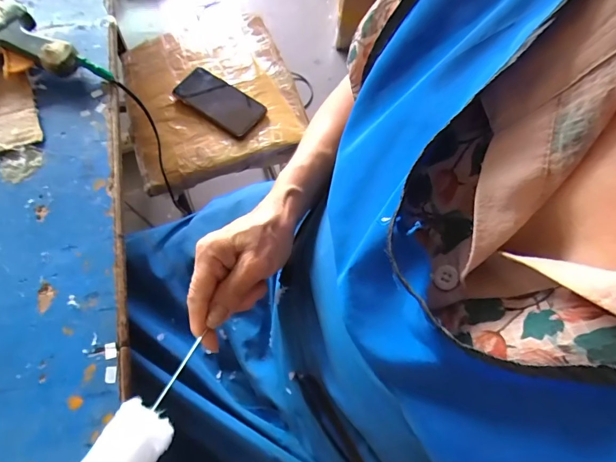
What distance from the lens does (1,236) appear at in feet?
1.027

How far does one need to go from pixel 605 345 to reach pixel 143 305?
1.213 ft

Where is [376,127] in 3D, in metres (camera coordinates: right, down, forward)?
(0.041, -0.065, 0.234)

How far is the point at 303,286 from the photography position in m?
0.322

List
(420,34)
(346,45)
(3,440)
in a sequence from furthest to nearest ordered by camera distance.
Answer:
(346,45) → (3,440) → (420,34)

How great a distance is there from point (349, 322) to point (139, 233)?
0.316 m

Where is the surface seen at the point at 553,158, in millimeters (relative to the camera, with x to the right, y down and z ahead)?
(99, -30, 159)

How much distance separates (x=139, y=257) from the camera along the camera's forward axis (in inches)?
15.68

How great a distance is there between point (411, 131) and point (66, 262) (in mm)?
305

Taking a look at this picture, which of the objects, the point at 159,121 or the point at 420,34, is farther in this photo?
the point at 159,121

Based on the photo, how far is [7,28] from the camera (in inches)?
14.35

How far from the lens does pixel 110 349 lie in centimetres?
28.8

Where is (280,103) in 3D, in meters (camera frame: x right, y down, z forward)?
(-0.052, -0.231, 0.663)

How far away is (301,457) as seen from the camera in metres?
0.320

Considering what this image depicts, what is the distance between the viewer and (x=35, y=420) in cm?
26.3

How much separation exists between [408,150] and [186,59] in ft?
2.076

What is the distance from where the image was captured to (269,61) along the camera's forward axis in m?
0.700

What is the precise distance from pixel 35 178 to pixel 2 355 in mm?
166

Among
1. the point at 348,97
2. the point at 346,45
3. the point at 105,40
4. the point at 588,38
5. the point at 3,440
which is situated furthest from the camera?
the point at 346,45

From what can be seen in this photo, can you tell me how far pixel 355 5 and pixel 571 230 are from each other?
3.995ft

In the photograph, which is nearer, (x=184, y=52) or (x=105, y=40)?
(x=105, y=40)

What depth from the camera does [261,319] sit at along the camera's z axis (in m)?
0.367

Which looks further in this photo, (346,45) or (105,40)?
(346,45)
